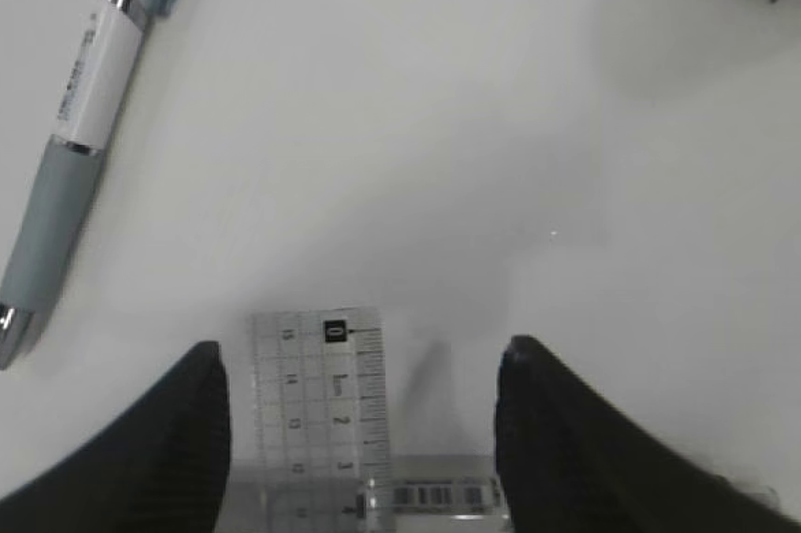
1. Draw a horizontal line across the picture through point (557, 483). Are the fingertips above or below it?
above
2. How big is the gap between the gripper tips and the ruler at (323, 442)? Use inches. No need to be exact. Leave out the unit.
2
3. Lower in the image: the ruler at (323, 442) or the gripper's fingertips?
the ruler at (323, 442)
